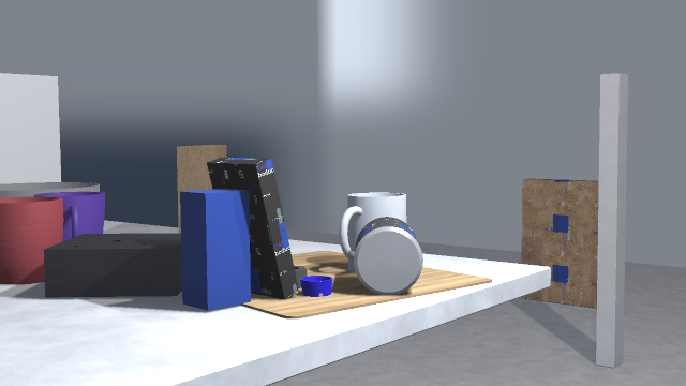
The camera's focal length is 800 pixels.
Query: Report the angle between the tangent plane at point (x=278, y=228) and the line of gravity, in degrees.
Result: 0 deg.
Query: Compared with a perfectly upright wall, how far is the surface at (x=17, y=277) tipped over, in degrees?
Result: 23 deg.
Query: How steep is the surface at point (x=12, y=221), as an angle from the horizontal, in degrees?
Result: 89 deg.
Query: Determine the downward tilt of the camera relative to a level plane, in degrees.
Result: 4 deg.
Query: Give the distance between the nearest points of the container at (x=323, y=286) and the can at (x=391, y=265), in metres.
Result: 0.026 metres.
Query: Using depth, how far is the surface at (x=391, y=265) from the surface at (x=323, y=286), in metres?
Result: 0.076 metres.
